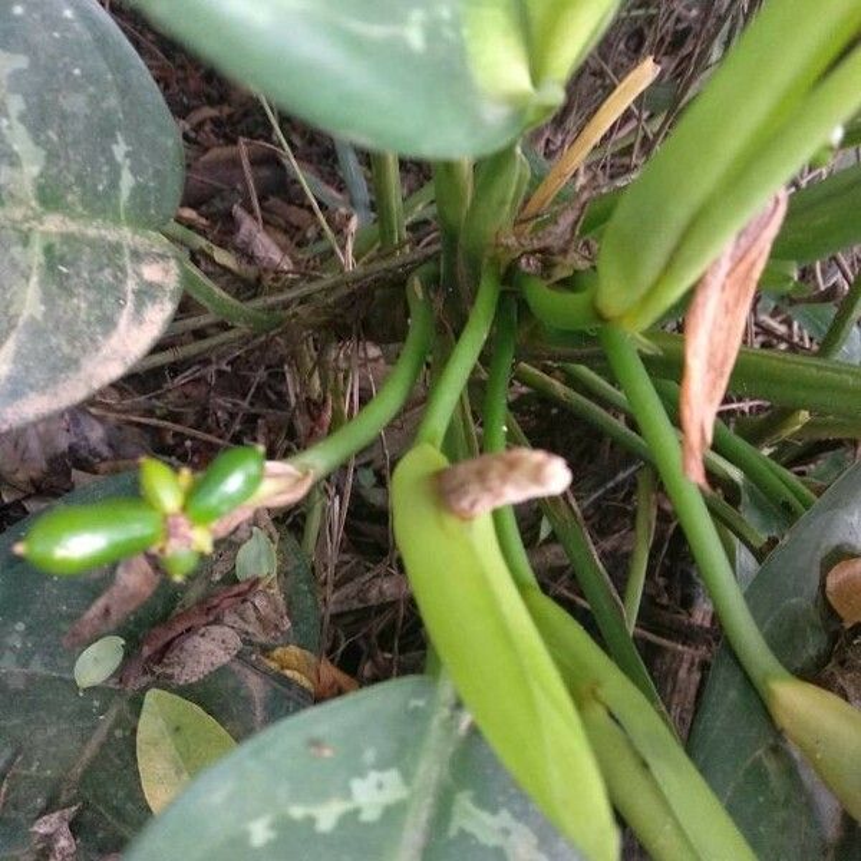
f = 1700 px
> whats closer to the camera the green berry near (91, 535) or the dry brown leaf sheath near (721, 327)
The green berry.
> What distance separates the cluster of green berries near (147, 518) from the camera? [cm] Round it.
29 centimetres.
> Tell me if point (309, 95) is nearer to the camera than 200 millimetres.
No.
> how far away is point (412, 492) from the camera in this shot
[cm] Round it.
34 centimetres.
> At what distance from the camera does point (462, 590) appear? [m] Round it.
0.33 metres.
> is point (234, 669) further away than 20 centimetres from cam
Yes.
